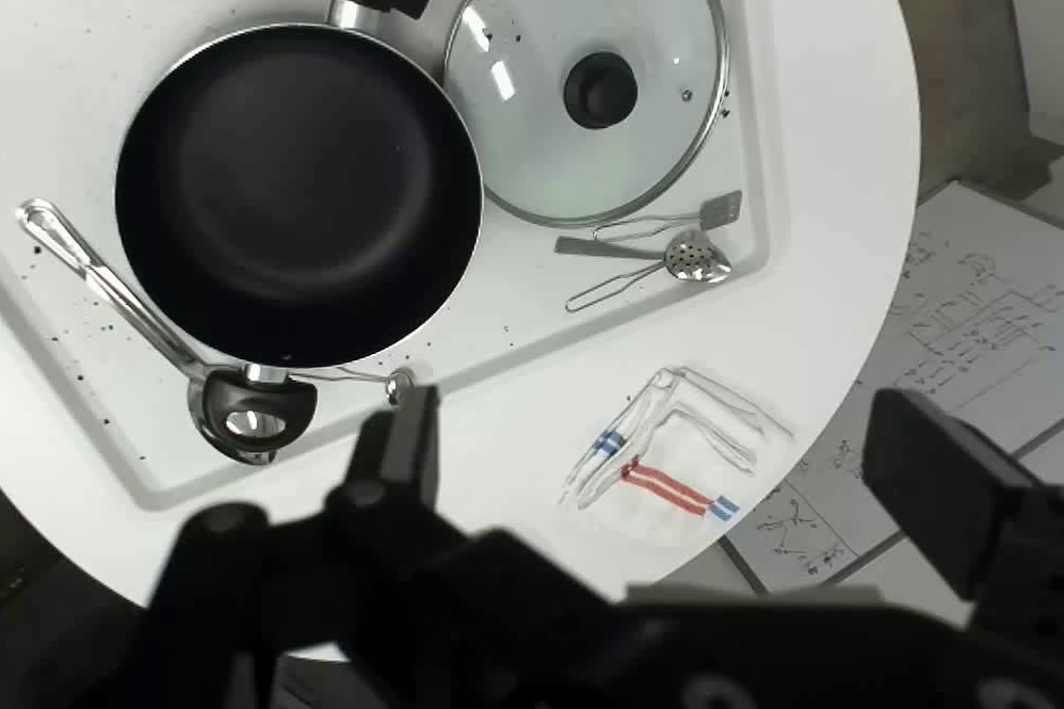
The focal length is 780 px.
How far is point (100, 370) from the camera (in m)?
0.655
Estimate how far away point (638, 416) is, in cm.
82.9
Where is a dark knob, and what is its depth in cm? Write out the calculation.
Location: (602, 86)
Opposite edges: (563, 102), (634, 78)
Span in the image = sqrt((634 - 563)**2 + (102 - 78)**2) = 75 px
Real span ~ 6.0 cm
Depth = focal length * real span / span in the image = 780 * 6.0 / 75 = 62.4 cm
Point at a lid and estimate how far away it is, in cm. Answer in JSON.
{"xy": [589, 46], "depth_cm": 63.0}
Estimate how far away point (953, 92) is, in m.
1.696
